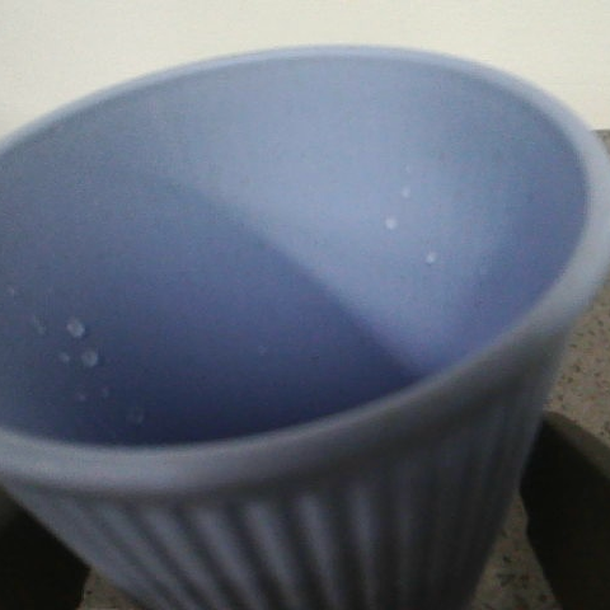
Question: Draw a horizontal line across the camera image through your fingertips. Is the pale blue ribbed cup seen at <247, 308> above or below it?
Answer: above

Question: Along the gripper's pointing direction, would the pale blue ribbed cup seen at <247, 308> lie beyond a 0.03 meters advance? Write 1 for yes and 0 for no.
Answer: 0

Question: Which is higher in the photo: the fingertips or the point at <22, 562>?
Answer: the fingertips

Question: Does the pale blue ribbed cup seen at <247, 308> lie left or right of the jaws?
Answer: left

